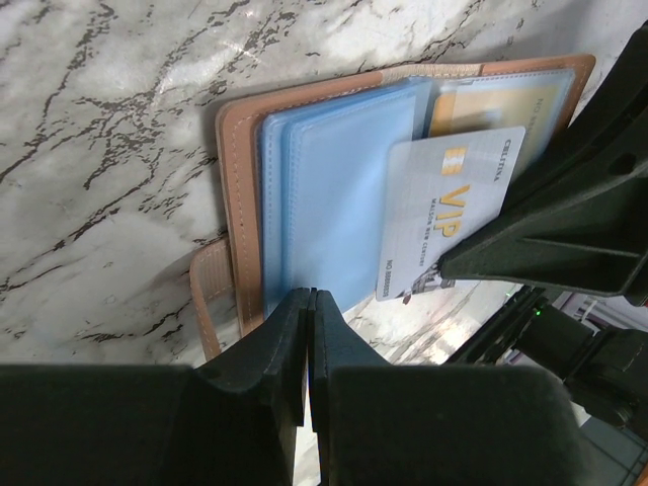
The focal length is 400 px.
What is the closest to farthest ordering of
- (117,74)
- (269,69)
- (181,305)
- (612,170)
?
(117,74) < (269,69) < (181,305) < (612,170)

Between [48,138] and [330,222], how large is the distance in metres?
0.08

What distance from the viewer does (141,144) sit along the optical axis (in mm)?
93

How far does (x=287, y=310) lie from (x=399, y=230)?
0.230 ft

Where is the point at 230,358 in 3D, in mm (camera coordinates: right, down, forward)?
(-20, 23, 82)

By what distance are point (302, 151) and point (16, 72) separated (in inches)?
2.51

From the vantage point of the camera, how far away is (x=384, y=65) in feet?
0.43

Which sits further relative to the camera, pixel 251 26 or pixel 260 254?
pixel 260 254

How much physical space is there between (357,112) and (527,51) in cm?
11.6

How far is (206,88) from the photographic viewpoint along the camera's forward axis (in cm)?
9.7

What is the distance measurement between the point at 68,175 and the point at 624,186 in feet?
0.62

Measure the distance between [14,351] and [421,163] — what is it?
137 mm

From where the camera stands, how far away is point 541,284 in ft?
0.60

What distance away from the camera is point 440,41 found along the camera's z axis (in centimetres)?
14.1

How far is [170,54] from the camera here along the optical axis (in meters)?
0.09

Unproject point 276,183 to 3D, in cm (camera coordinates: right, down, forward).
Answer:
(-1.4, -1.8, 11.4)

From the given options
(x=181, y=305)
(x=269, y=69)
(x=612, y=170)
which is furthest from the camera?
(x=612, y=170)

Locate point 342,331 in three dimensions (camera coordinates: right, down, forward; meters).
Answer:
(0.004, 0.021, 0.099)

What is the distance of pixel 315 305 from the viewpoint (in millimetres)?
122

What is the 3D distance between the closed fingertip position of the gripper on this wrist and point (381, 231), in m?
0.04

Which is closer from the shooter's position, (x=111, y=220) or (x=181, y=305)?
(x=111, y=220)

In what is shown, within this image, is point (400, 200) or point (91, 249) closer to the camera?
point (91, 249)

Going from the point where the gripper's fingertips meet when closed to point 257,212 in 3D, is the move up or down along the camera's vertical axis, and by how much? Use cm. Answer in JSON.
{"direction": "up", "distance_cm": 3.0}

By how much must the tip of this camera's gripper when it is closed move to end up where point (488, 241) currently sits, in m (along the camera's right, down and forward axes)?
(0.077, -0.022, 0.024)

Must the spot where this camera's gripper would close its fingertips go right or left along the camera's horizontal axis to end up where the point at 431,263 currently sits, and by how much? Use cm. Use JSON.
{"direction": "right", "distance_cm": 5.6}

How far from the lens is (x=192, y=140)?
0.10 m

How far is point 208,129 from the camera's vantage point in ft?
0.34
